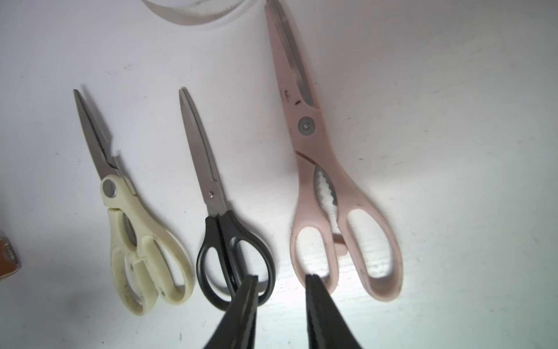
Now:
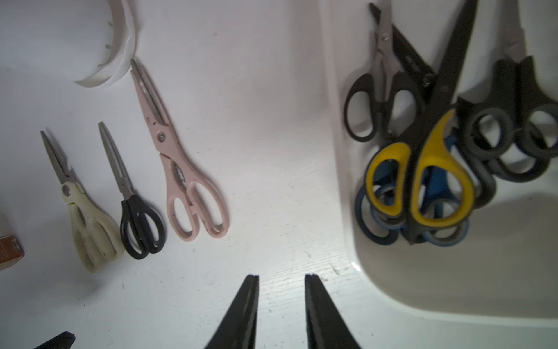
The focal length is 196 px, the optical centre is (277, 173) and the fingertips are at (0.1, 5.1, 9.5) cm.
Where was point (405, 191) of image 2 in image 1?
out of view
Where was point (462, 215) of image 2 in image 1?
out of view
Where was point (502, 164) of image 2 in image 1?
out of view
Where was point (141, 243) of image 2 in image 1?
[234, 287]
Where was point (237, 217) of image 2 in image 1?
[413, 271]
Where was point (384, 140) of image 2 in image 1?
out of view
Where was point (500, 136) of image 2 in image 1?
out of view
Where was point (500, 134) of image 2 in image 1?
out of view
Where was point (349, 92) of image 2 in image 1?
out of view
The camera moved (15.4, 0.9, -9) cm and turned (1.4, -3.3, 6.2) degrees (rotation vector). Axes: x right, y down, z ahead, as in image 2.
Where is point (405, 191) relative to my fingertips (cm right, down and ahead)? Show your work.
Match in image 1: out of view, so can't triangulate
Estimated depth ≈ 14.6 cm
Right of the camera = (x - centre x) · depth / focal length = (405 - 277) · 14.6 / 196 = 9.5 cm
Down from the camera = (y - centre y) · depth / focal length = (191 - 173) · 14.6 / 196 = 1.3 cm
Offset = (right, down, depth) - fingertips = (9.5, 1.3, 14.6) - (0.1, 5.1, 9.5) = (9.4, -3.8, 5.1) cm
Between the fingers? no
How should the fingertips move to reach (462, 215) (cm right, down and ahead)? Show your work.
Match in image 1: out of view, so can't triangulate
Estimated depth ≈ 13.0 cm
Right of the camera ≈ 12.3 cm
Down from the camera ≈ 2.6 cm
Offset = (right, down, depth) - fingertips = (12.3, 2.6, 13.0) - (0.1, 5.1, 9.5) = (12.2, -2.5, 3.5) cm
Between the fingers? no
